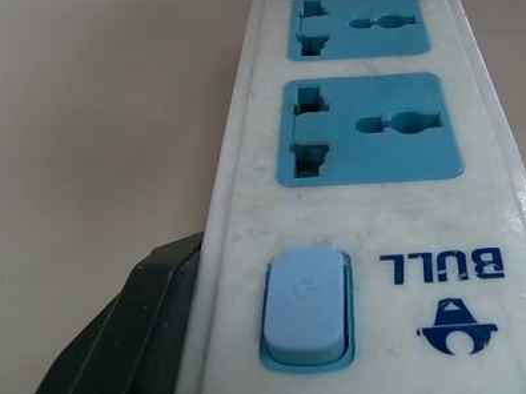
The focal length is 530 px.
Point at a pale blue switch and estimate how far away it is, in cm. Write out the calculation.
Pixel: (306, 280)
Edge pixels: (304, 246), (304, 365)
Apparent size = 365 − 246 = 119 px
Real size ≈ 1.7 cm
Depth = focal length × real size / apparent size = 530 × 1.7 / 119 = 7.6 cm
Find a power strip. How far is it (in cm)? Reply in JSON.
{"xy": [389, 353], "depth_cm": 6.7}
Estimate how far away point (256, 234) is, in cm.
8.1
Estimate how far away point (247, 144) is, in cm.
9.8
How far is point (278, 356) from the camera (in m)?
0.066
